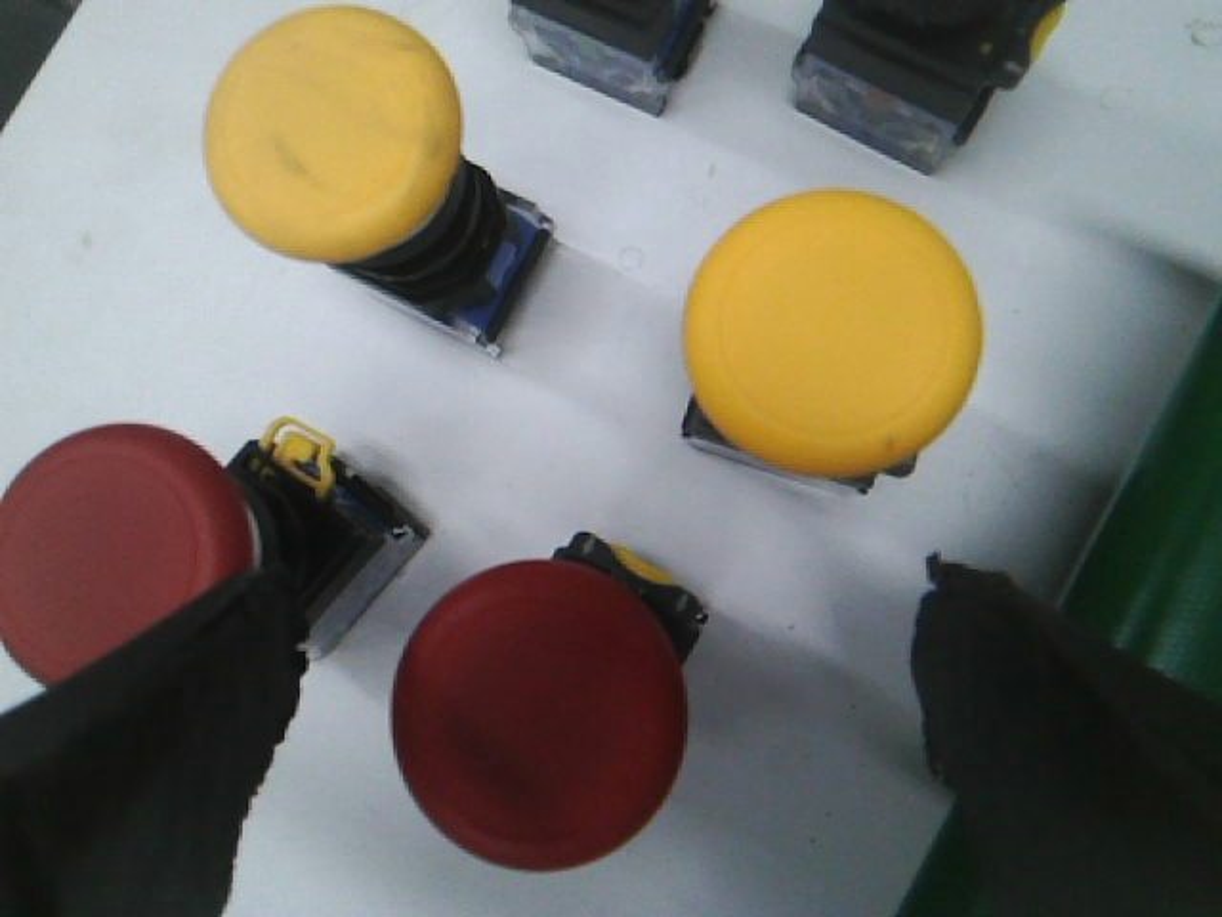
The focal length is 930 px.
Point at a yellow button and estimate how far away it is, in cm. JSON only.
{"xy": [833, 333], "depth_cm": 12.0}
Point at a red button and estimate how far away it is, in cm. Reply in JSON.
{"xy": [541, 702], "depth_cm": 11.9}
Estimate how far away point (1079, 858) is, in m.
0.08
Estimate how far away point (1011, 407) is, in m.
0.19
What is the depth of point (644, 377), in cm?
19.8
